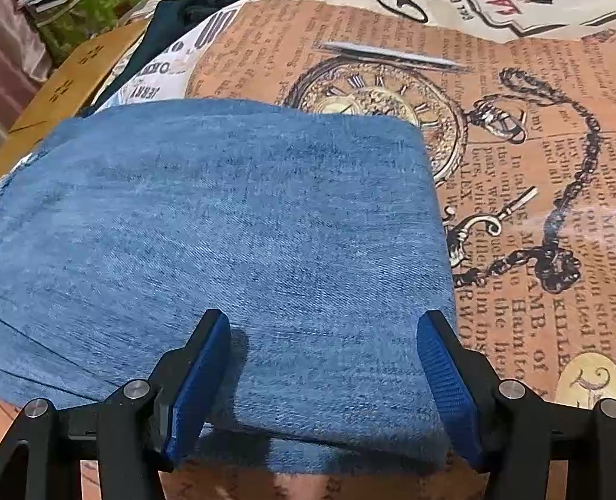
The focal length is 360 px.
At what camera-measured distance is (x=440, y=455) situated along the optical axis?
3.94 inches

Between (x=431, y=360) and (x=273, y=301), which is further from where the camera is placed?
(x=273, y=301)

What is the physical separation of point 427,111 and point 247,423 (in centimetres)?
23.2

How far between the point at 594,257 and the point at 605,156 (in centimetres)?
7.2

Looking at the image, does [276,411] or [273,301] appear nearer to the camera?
[276,411]

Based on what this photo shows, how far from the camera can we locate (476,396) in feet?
0.239

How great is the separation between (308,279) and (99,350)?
0.087 meters

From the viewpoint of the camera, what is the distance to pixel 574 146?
0.169m

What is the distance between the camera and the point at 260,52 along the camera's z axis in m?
0.268

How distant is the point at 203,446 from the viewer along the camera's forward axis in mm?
110

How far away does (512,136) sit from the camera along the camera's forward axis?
7.78 inches

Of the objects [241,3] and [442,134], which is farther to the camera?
[241,3]

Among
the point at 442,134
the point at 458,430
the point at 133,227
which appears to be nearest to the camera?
the point at 458,430

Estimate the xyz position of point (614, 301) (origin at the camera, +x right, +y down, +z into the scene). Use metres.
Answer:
(0.133, 0.025, 0.116)

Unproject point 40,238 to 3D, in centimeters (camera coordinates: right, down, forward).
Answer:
(-14.2, -0.4, 15.6)

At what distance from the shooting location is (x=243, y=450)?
10.9cm

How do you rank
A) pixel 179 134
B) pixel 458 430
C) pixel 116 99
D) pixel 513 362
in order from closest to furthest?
pixel 458 430
pixel 513 362
pixel 179 134
pixel 116 99

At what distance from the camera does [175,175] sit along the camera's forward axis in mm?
172

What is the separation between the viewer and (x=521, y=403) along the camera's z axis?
6.7 centimetres

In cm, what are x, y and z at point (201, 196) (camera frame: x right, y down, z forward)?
(-5.0, -2.5, 16.5)

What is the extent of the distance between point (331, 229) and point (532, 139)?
147 millimetres

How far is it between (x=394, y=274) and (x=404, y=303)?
13 millimetres

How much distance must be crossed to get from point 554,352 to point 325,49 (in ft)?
0.876
